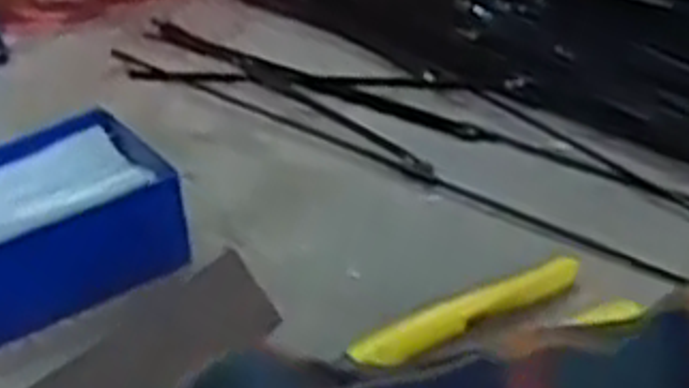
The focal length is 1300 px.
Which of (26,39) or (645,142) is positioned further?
(26,39)

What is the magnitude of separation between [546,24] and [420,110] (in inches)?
3.25

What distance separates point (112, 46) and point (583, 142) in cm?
29.7

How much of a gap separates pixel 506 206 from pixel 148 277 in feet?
0.527

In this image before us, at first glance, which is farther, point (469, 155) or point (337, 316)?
point (469, 155)

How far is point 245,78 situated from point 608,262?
260 mm

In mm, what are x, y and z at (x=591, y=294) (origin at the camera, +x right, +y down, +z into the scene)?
(98, 40, 518)

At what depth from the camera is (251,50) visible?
2.506 feet

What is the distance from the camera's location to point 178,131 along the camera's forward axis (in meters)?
0.676

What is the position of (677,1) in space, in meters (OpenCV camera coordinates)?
(0.166, -0.096, 0.663)

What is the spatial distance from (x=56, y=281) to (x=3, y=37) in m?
0.304

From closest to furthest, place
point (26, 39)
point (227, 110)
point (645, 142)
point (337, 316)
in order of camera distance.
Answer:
1. point (337, 316)
2. point (645, 142)
3. point (227, 110)
4. point (26, 39)

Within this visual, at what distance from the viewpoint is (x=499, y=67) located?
664 mm

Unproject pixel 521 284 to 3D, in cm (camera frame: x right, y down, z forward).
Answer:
(6.8, 3.5, 50.7)

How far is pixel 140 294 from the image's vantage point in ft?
1.774

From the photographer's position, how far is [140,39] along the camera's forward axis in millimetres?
770

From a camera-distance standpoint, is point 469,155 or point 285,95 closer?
point 469,155

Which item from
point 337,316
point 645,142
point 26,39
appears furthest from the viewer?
point 26,39

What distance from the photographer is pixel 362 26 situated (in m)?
0.744

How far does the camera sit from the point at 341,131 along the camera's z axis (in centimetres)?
65.0

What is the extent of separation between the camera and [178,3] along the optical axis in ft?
2.704

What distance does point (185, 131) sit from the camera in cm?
67.4

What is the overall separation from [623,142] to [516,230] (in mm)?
75
